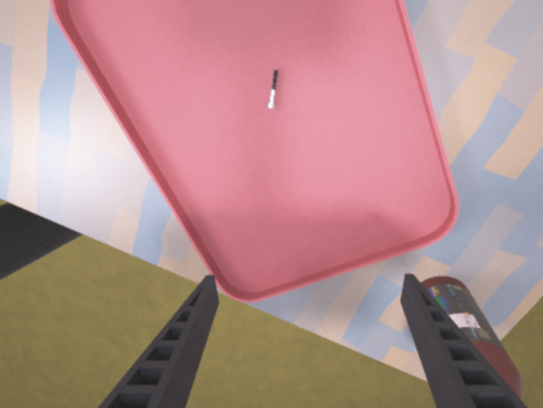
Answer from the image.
**Lateral offset, tool tip to the tray at pixel column 242, row 156?**
Left: 5.4 centimetres.

**Is the gripper to the left of the bolt at pixel column 273, row 91 in the image? (Y/N)**
N.

**hmm, the surface at column 386, row 263... left of my hand or right?**
Right.

**You're looking through the wrist camera. How would you move to aim straight at the surface at column 219, row 145?**
Left: 7.3 centimetres, up: 3.8 centimetres.

**Where does the bolt at pixel column 273, row 91 lie vertically with respect to the gripper's line of approach, according to the wrist camera?**
Up: 7.9 centimetres.

